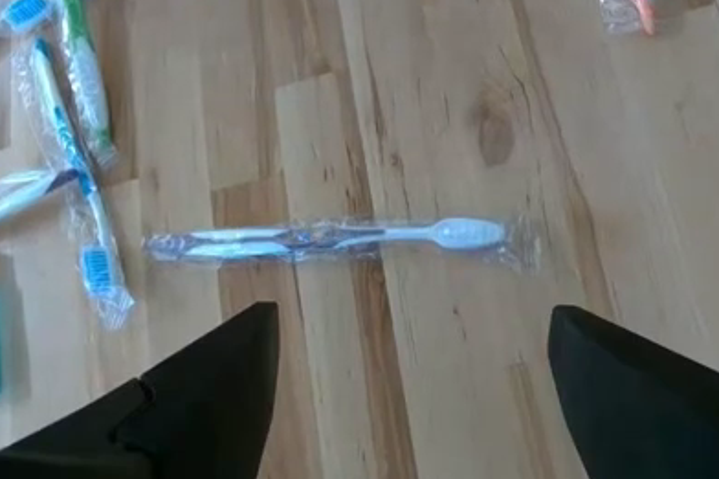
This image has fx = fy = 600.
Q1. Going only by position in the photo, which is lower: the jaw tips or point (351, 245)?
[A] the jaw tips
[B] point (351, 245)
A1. A

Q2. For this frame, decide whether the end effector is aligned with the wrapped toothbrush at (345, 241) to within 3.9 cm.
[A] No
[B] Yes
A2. A

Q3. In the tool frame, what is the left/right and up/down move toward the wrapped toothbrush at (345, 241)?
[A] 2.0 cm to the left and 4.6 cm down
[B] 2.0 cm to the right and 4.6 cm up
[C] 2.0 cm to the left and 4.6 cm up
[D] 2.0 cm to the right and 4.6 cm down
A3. A

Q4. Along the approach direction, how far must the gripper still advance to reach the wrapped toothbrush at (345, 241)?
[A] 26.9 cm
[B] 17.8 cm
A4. B

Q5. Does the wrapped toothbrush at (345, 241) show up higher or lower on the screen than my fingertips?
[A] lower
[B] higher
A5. B

